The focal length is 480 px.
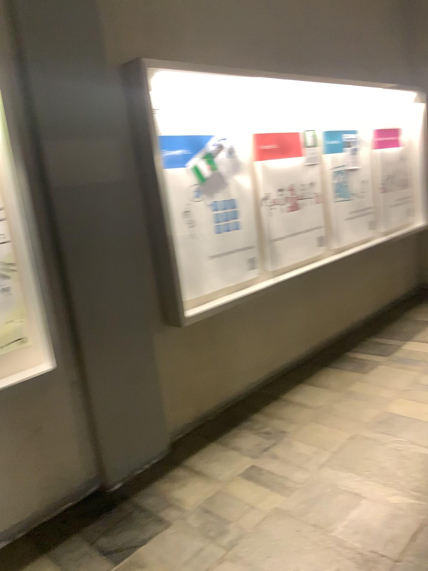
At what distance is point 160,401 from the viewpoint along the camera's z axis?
2756 millimetres

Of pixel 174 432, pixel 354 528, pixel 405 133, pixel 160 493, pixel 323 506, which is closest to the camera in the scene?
pixel 354 528

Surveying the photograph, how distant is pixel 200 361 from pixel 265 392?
0.63 m

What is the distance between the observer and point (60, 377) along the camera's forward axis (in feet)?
7.71

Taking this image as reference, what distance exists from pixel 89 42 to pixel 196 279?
4.80 ft

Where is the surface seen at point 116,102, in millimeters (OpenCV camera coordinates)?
(-497, -904, 2441)

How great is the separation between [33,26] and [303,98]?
81.0 inches

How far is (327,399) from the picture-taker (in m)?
3.22

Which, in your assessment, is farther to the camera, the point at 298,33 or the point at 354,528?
the point at 298,33

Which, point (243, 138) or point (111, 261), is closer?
point (111, 261)

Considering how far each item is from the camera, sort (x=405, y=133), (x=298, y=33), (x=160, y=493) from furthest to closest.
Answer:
(x=405, y=133), (x=298, y=33), (x=160, y=493)

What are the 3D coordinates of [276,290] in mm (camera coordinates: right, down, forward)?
(473, 80, 3555)

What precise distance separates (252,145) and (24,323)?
1.88 metres

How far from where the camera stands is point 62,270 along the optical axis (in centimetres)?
231

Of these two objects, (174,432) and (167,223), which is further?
(174,432)

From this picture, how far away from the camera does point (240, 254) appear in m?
3.29

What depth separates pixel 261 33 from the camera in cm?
355

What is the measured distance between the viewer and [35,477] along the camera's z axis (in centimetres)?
233

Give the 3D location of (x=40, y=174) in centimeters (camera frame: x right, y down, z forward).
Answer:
(-81, -49, 223)

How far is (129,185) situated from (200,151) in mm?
521

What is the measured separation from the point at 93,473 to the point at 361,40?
3.93 m

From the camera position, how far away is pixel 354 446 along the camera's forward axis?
2.65 metres

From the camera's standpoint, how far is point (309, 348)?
3.91 meters
